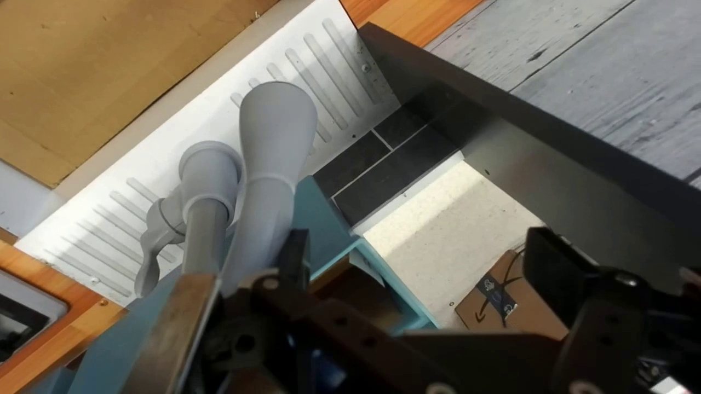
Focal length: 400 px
Query: What depth would a depth sensor at the camera report for the point at (x=317, y=206)?
A. 437 millimeters
B. 155 millimeters
C. 734 millimeters
D. 260 millimeters
Result: D
Query: What depth would a depth sensor at the camera report for the point at (x=450, y=243)?
A. 4306 millimeters
B. 7817 millimeters
C. 1306 millimeters
D. 2372 millimeters
Result: C
Query: What depth would a depth sensor at the camera report for the point at (x=460, y=121)?
A. 231 millimeters
B. 64 millimeters
C. 122 millimeters
Result: A
Query: What depth would a depth sensor at the camera report for the point at (x=178, y=236)?
A. 158 millimeters
B. 289 millimeters
Result: B
Query: What depth would a depth sensor at the camera report for the point at (x=468, y=356)?
A. 430 millimeters
B. 196 millimeters
C. 89 millimeters
D. 41 millimeters
Result: C
Query: What depth would a depth sensor at the camera report for the point at (x=553, y=176)?
A. 341 millimeters
B. 167 millimeters
Result: B
Query: What's the depth to the point at (x=115, y=100)?
A. 373 millimeters
B. 577 millimeters
C. 242 millimeters
Result: A
